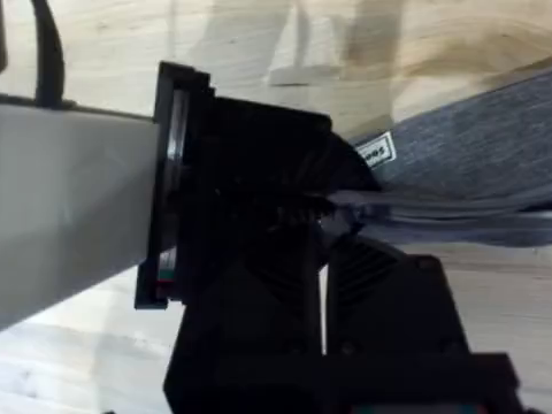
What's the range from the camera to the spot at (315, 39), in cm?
30.3 cm
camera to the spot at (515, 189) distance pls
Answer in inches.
7.9 in
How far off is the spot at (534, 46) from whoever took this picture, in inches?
9.8 in
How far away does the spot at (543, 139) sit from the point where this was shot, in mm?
200 mm
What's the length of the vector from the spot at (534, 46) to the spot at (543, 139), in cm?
8.9 cm
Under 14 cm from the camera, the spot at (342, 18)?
Nope
